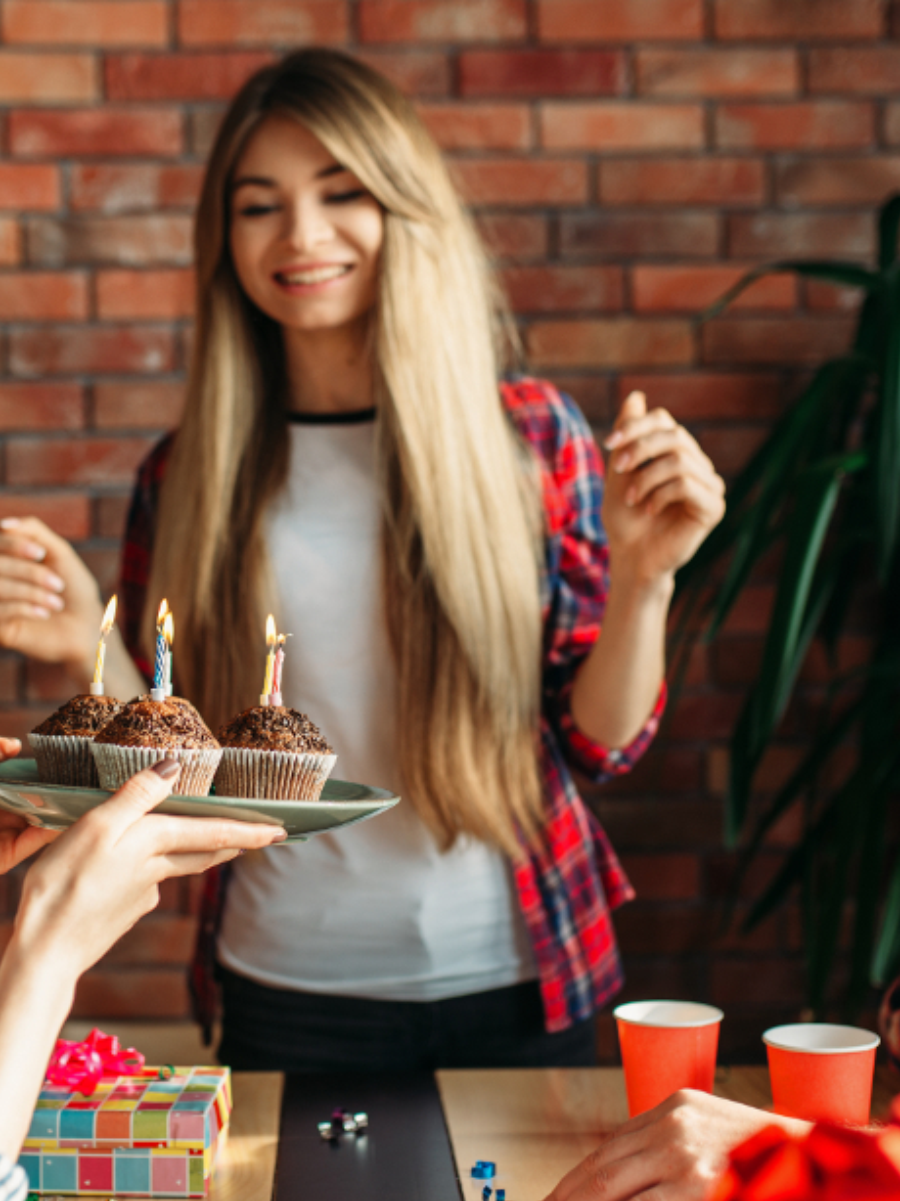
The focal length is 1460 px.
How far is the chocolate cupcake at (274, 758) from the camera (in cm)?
130.8
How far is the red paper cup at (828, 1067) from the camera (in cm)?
111.8
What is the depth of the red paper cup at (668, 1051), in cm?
118.7
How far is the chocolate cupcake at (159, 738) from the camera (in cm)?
125.1
